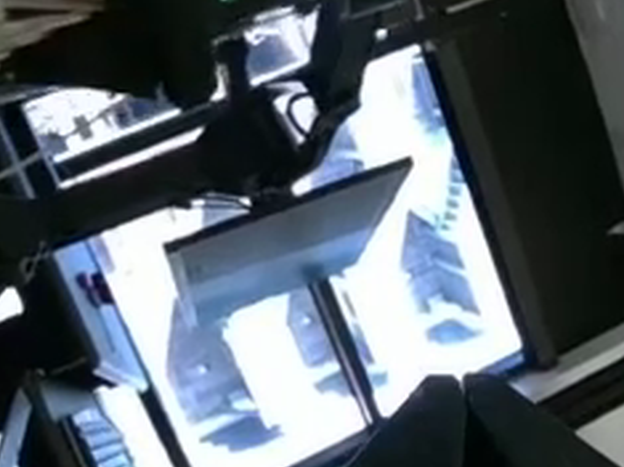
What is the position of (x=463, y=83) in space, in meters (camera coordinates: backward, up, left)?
(-3.570, 0.623, -0.637)

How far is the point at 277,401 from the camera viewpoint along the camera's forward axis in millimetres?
3647

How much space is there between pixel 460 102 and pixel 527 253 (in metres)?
0.729

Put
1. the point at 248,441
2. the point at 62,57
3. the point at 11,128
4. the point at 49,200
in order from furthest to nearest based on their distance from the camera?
the point at 248,441 → the point at 11,128 → the point at 49,200 → the point at 62,57

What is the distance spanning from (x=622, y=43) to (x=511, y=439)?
3.708 metres

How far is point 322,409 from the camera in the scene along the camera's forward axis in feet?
12.140

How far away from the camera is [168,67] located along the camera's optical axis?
1.630 ft

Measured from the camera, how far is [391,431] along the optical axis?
8.4cm

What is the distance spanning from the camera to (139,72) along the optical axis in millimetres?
503

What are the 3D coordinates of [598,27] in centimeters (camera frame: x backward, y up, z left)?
(-358.1, 87.0, -121.7)

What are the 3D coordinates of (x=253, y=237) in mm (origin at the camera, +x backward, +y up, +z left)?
(-1261, -7, 82)

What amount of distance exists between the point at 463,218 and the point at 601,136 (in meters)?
0.717

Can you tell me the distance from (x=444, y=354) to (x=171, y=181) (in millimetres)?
3208

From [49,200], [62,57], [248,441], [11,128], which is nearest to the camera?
[62,57]

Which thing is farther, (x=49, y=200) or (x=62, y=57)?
(x=49, y=200)

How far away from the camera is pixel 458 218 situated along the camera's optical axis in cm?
375.1

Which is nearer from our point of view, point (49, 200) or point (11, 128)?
point (49, 200)

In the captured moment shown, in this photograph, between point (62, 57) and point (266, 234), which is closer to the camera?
point (62, 57)

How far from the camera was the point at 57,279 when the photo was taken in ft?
3.748

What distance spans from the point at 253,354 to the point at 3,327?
251.2cm

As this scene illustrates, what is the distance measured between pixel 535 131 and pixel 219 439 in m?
1.875

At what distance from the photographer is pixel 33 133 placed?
1256 mm

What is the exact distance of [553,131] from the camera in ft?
12.098
